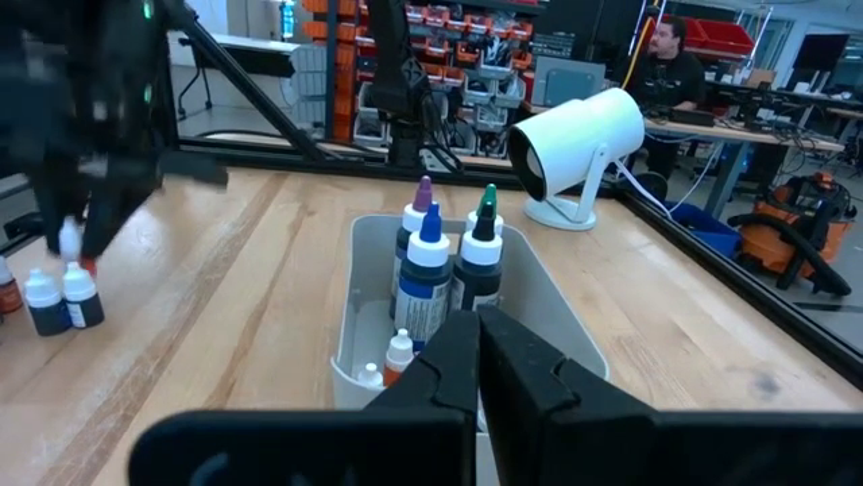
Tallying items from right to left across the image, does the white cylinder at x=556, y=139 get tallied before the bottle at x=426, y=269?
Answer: Yes
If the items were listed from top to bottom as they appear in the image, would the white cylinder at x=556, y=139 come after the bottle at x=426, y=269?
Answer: No
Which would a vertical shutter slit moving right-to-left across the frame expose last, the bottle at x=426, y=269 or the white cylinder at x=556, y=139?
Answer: The bottle
